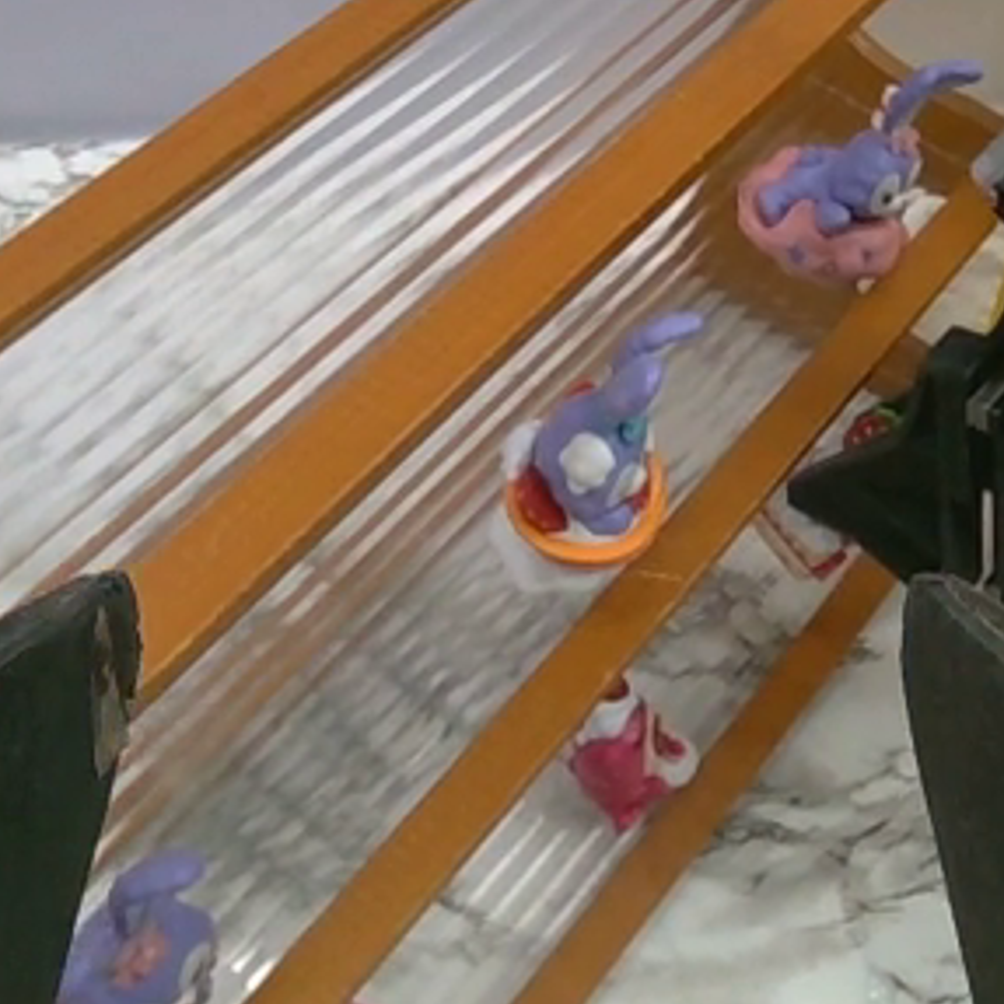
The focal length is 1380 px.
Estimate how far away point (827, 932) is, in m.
0.524
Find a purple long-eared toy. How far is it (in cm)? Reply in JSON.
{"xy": [589, 449], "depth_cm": 36.5}
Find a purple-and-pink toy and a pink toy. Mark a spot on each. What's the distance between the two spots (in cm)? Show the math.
Purple-and-pink toy: at (823, 211), depth ≈ 47.1 cm
Pink toy: at (627, 757), depth ≈ 48.9 cm
Gap across the image ≈ 20.3 cm
Depth gap = 48.9 − 47.1 = 1.8 cm
Distance = √(gap across the image² + depth gap²) = √(20.3² + 1.8²) = 20.4 cm
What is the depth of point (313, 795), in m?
0.535
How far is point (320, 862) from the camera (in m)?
0.522
